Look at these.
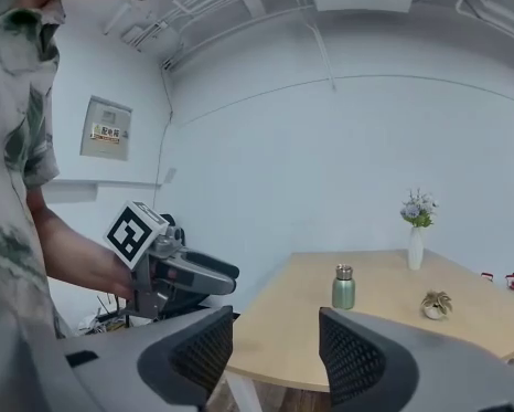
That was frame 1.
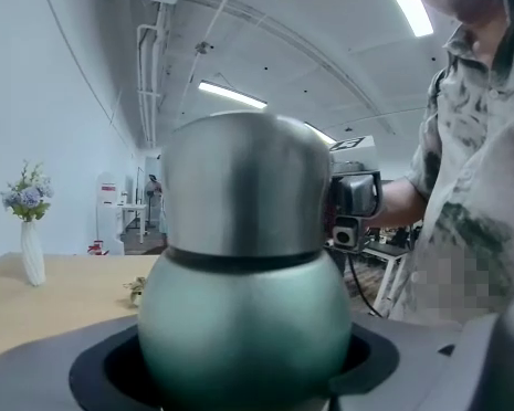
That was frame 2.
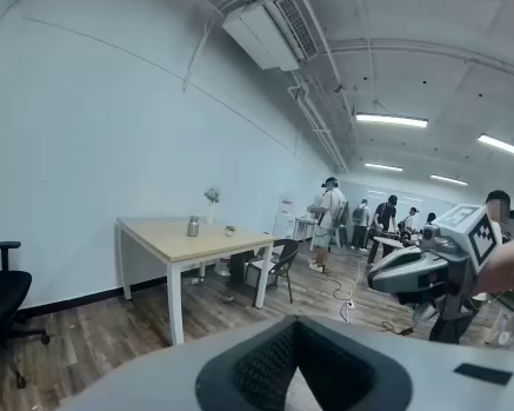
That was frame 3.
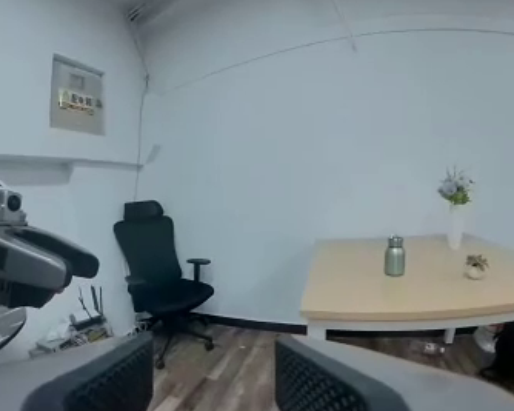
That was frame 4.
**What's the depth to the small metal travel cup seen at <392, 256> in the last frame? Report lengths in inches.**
33.0

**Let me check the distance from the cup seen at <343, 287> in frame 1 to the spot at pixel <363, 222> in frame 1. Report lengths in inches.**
33.3

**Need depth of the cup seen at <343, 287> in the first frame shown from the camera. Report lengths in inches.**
17.8

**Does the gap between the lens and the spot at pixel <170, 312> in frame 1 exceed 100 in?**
Nope

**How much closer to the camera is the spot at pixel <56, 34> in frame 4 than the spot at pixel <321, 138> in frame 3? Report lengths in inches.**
128.4

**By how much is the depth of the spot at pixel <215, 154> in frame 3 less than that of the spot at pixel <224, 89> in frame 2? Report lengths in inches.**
15.3

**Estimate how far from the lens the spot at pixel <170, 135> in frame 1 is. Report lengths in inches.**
75.0

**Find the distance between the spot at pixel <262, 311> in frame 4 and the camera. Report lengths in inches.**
72.3

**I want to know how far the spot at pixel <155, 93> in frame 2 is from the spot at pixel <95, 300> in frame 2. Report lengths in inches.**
139.0

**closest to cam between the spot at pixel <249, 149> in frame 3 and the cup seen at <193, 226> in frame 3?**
cup seen at <193, 226> in frame 3

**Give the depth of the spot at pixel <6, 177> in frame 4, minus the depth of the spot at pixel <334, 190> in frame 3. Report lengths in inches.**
-77.4

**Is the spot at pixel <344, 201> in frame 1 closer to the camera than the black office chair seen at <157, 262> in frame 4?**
Yep

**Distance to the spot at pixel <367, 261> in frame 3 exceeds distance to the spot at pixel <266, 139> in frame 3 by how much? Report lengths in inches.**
27.0

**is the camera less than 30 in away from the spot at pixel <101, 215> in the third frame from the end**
Nope

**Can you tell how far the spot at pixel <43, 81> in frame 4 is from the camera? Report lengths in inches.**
43.6

